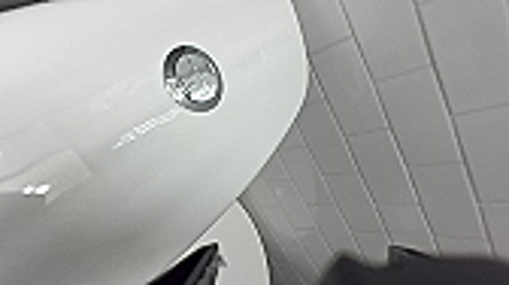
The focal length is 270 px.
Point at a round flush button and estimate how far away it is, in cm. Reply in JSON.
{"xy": [192, 77], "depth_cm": 23.1}
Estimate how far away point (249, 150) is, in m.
0.273
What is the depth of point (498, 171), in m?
0.369
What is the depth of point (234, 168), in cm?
25.6
